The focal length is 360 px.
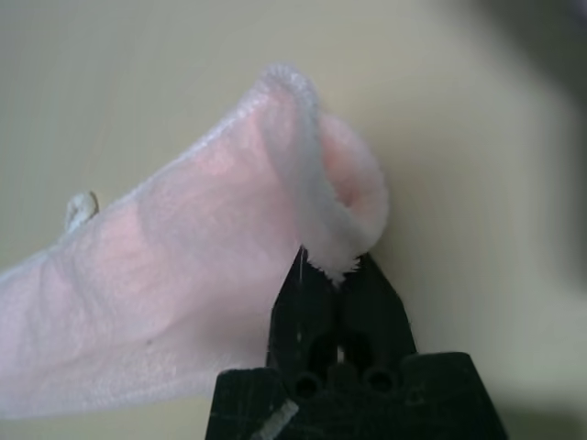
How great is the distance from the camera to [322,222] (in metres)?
0.112

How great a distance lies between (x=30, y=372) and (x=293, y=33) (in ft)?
0.726

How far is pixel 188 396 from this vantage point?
0.148 meters

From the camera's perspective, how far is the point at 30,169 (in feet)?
0.967

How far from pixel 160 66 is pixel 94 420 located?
19.6 centimetres

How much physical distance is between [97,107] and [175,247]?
0.510 feet

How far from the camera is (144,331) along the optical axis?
161 millimetres

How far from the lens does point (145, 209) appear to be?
0.168 metres

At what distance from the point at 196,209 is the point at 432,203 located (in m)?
0.094

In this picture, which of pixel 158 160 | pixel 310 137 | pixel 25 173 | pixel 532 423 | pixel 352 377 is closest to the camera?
pixel 352 377

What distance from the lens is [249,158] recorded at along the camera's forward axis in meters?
0.146

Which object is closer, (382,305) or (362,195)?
(382,305)

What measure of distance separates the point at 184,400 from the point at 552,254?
142 millimetres

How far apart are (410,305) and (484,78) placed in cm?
7.7

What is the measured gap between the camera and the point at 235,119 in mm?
151

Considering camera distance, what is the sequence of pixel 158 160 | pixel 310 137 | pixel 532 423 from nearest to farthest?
1. pixel 532 423
2. pixel 310 137
3. pixel 158 160

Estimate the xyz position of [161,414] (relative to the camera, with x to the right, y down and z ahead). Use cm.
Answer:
(-5.5, 8.5, 15.7)

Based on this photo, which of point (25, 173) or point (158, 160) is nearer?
point (158, 160)

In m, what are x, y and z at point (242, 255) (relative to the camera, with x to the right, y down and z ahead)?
(-0.019, 0.014, 0.146)

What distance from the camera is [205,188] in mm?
155

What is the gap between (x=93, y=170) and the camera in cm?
23.7

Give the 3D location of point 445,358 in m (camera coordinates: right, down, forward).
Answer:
(0.030, 0.026, 0.068)

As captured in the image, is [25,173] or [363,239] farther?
[25,173]
